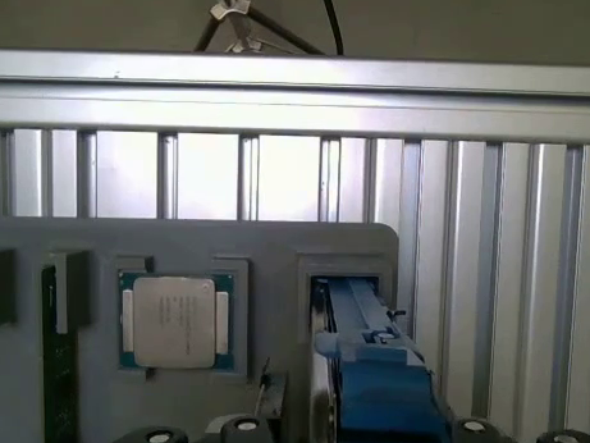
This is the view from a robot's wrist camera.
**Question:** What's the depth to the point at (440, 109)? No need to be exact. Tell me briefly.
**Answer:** Roughly 25 cm.

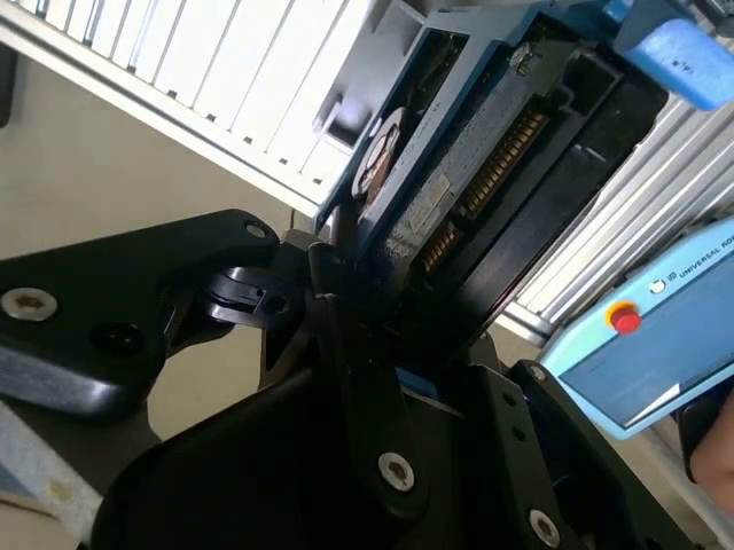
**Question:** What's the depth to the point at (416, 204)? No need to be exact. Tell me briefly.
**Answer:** Roughly 12 cm.

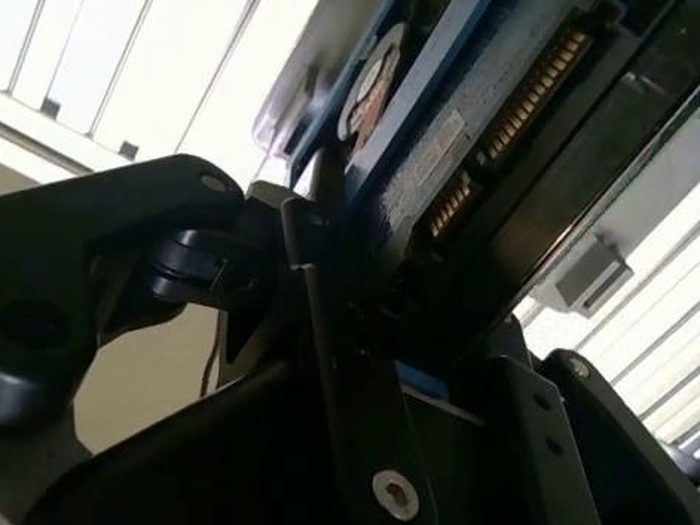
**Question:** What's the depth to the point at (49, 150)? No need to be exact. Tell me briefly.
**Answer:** Roughly 30 cm.

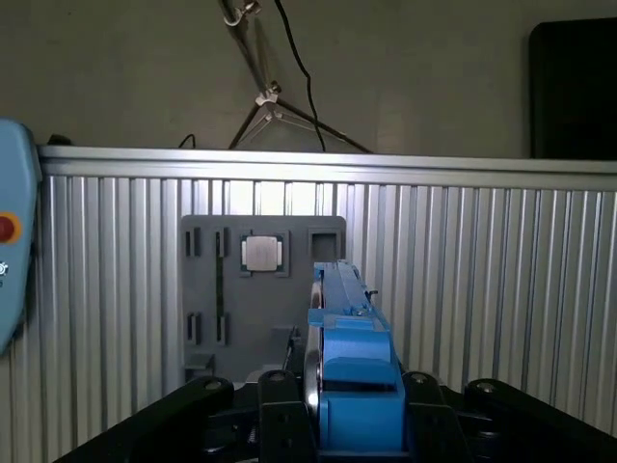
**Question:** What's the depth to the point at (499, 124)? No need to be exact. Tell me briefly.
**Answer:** Roughly 127 cm.

